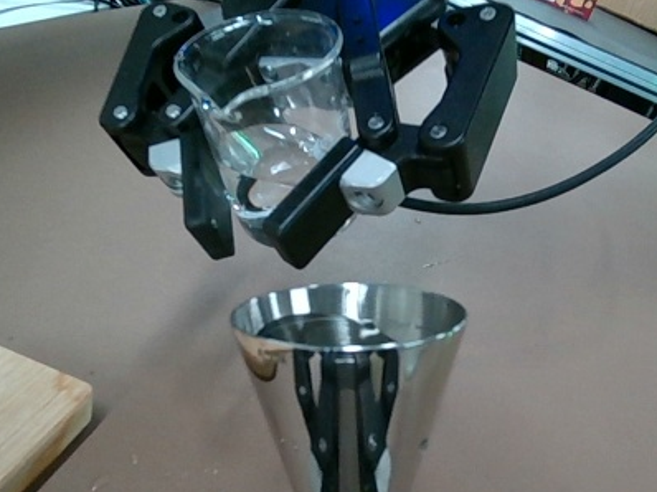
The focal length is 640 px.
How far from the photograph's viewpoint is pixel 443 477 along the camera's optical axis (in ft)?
0.91

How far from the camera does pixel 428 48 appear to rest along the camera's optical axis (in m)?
0.24

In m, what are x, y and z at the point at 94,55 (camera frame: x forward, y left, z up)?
(0.583, 0.196, 0.160)

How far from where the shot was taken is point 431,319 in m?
0.14

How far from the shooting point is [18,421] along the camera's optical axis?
227mm

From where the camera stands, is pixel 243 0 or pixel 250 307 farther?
pixel 243 0

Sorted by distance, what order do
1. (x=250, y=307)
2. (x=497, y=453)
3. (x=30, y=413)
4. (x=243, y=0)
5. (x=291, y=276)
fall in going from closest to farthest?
1. (x=250, y=307)
2. (x=30, y=413)
3. (x=243, y=0)
4. (x=497, y=453)
5. (x=291, y=276)

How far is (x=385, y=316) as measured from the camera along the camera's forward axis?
142mm

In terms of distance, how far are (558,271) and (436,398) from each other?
1.292ft

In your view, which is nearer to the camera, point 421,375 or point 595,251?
point 421,375

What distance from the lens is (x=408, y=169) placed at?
0.673ft

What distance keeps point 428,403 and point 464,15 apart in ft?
0.53

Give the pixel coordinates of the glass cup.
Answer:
(274, 124)

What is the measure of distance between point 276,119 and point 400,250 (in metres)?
0.26

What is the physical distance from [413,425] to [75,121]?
0.41 m

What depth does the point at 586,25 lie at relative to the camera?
6.477 ft

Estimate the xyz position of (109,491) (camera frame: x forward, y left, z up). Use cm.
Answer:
(23.3, 7.9, -8.9)

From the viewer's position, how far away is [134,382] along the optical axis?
0.918 feet
